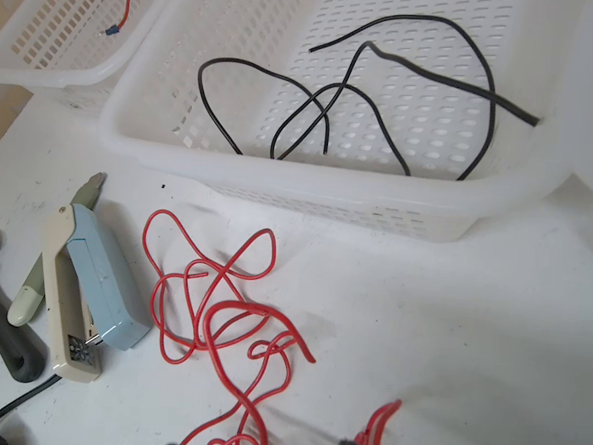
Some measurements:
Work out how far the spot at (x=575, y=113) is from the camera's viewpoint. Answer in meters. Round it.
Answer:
Around 0.13 meters
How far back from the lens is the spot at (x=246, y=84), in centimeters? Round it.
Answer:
Around 34 centimeters
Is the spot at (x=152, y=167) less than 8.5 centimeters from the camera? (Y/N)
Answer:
N
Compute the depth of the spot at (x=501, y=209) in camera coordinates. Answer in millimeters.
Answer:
Around 131 millimeters
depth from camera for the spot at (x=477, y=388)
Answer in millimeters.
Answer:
Around 197 millimeters
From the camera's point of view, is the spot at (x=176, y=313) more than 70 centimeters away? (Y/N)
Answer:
N
